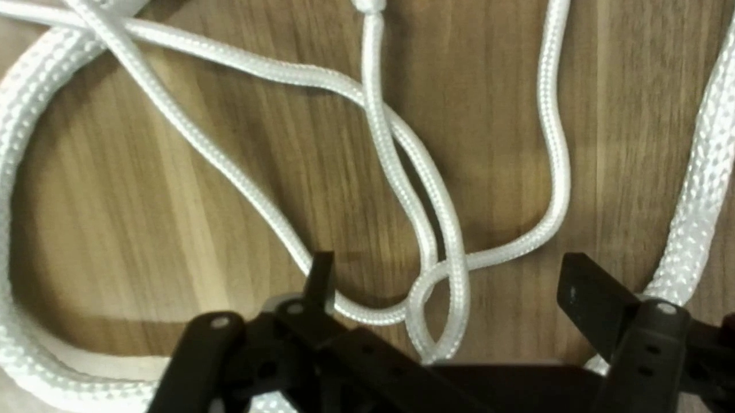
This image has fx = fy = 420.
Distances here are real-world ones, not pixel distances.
| the spot at <350, 385> → the spot at <282, 161> length | 9.3 cm |
| the spot at <430, 268> depth from viewpoint | 16.2 cm |
| farther target (the spot at <282, 161>, the spot at <350, 385>) | The spot at <282, 161> |
| measured depth of the spot at <111, 379> | 16.6 cm |
